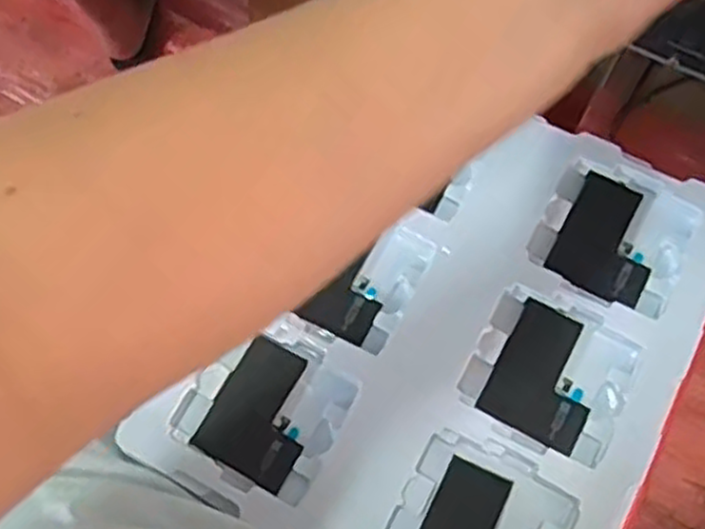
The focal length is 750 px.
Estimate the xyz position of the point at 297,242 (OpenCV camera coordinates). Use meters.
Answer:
(-0.015, -0.006, 0.202)

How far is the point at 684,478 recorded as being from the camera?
36.30 inches

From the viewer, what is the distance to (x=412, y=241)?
483 millimetres

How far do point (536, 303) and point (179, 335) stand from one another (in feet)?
1.03

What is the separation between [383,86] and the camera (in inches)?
7.73

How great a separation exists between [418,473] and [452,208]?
6.62 inches

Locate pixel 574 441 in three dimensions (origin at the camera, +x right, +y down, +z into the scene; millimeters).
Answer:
(129, 104, 438)

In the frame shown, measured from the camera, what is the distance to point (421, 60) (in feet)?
0.65

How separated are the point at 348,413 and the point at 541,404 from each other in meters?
0.12

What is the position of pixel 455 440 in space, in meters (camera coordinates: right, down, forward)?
(0.060, 0.103, 0.439)

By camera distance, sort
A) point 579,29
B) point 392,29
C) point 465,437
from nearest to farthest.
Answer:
point 392,29 → point 579,29 → point 465,437

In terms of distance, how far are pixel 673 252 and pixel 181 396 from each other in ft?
1.04

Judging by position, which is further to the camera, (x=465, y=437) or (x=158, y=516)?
(x=465, y=437)

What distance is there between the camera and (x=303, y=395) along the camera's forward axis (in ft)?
1.49

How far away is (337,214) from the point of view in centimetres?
20.6

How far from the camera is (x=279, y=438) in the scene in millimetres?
446

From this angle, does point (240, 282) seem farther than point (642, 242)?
No

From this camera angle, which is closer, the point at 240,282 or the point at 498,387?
the point at 240,282

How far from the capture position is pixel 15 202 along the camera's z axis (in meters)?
0.17

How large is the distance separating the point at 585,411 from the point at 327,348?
158 mm

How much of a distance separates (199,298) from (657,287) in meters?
0.36

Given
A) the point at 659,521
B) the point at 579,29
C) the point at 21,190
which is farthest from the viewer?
the point at 659,521

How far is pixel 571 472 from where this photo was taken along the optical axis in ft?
1.41
